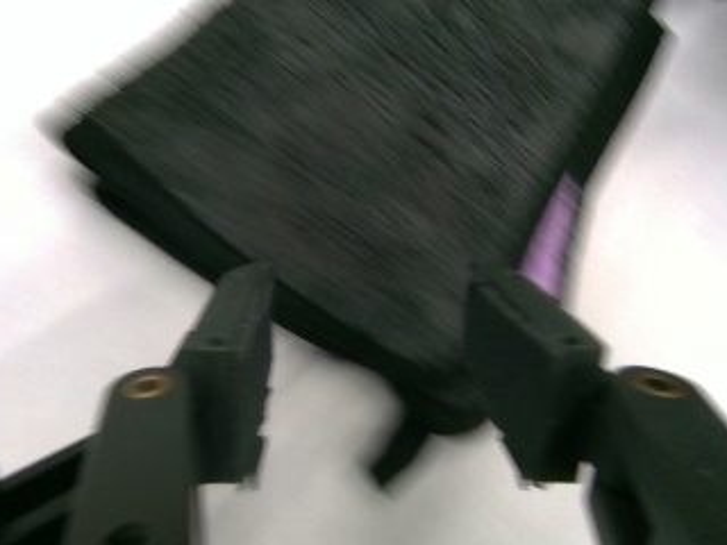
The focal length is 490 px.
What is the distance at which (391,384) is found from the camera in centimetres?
14.1

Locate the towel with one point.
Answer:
[382,171]

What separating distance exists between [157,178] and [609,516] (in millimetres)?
136

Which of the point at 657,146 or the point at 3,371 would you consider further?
the point at 657,146

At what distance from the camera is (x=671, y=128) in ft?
0.71

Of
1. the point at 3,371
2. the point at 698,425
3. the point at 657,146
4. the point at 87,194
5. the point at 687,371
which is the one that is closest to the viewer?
the point at 698,425

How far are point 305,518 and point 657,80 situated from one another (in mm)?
229

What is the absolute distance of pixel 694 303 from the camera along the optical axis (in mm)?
184

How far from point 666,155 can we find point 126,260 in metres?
0.21

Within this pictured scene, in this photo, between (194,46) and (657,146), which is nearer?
(194,46)

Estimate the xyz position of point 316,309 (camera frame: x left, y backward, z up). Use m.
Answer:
(0.013, -0.135, -0.010)

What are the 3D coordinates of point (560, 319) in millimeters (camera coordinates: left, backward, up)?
(-32, -83, -8)

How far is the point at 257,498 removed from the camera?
0.13 metres

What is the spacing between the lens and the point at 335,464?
0.444ft

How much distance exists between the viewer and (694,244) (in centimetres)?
19.4

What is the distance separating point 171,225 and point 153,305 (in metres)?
0.03

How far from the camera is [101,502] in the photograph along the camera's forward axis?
1.92 inches

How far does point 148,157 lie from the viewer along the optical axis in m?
0.14
